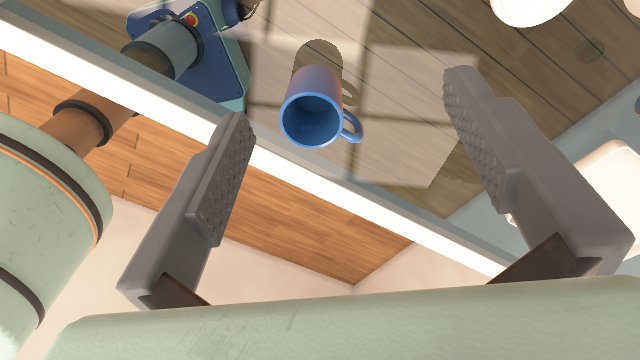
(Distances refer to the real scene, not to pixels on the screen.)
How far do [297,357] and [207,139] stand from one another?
45.3 centimetres

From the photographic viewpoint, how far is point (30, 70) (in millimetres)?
1529

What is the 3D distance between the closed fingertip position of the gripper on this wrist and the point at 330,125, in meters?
0.25

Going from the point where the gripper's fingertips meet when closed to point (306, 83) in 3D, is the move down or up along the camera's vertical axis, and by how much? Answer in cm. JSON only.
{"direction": "up", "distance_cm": 7.1}

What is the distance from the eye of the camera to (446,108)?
0.12 metres

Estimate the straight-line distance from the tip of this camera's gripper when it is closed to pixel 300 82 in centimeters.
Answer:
22.2

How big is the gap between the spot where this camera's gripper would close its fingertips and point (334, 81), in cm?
24.2

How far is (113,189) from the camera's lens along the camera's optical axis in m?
2.05

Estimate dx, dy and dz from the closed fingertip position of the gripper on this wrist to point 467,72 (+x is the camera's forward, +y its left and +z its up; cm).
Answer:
(-2.1, -4.3, 0.7)

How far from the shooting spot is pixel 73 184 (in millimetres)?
518

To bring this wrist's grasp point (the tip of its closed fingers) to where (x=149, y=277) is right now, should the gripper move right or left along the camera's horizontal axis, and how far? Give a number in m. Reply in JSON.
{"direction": "left", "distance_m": 0.049}

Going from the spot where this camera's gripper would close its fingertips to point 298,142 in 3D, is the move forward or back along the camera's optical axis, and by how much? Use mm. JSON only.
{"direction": "forward", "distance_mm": 226}

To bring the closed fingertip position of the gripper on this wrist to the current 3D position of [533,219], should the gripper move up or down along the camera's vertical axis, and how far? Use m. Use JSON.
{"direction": "down", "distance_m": 0.039}

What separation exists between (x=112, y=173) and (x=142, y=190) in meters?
0.20

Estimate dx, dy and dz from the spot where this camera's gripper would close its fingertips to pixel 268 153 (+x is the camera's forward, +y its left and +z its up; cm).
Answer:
(33.4, 8.5, 0.9)

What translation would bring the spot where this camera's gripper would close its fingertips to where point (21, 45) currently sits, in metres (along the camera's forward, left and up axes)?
(0.245, 0.365, 0.130)

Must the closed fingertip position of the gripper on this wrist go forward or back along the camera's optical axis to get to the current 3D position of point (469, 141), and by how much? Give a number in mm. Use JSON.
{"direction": "back", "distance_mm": 32}

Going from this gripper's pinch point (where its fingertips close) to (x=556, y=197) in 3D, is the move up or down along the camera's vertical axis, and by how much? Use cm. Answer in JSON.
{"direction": "down", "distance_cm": 3.4}

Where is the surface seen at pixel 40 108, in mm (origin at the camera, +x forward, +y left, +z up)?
(1669, 1482, 379)
